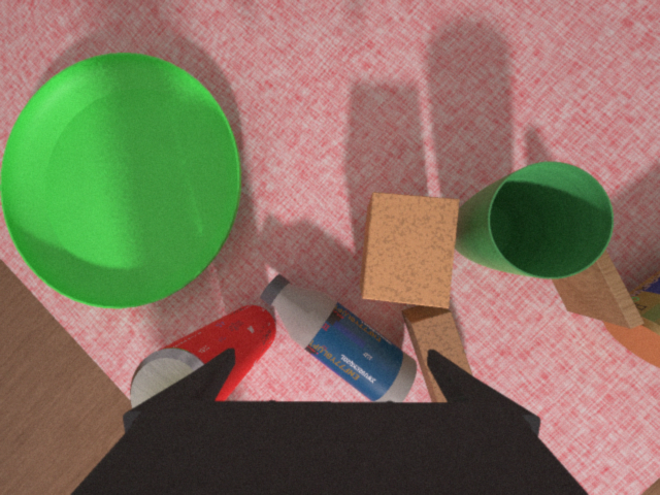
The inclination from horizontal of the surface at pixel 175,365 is 1°.
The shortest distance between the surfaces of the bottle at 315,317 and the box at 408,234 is 23 millimeters.
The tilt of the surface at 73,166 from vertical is 90°.
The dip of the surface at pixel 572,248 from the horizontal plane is 89°.
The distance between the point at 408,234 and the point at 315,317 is 105 millimeters.
